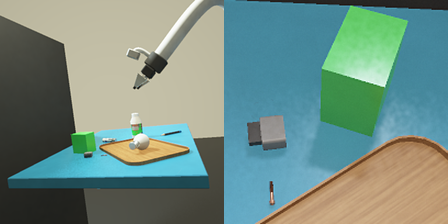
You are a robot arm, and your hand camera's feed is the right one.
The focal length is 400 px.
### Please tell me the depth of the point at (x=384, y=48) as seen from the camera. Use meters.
0.315

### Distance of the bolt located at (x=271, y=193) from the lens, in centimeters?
31.4

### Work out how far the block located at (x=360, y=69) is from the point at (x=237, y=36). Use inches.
6.6

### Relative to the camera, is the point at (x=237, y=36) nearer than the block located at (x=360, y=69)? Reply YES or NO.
NO

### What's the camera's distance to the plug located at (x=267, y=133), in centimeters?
33.2

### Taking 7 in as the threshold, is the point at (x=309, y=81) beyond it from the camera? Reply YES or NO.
YES

